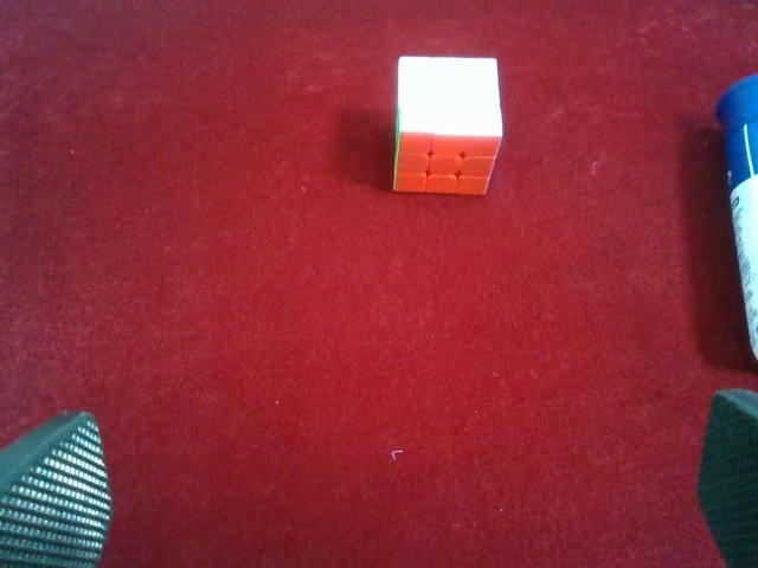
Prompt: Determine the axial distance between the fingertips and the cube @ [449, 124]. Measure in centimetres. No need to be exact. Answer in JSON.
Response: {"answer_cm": 29}

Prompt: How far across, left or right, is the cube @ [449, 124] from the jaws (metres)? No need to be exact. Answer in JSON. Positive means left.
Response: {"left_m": -0.04}

